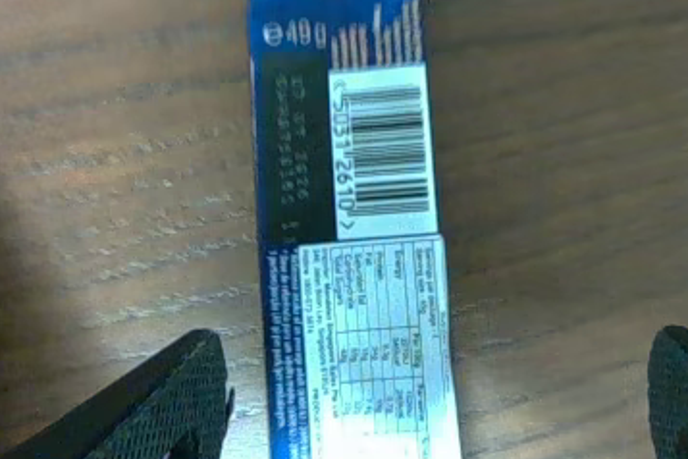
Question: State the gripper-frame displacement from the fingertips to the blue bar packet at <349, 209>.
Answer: 0.015 meters to the left, 0.013 meters up, 0.030 meters forward.

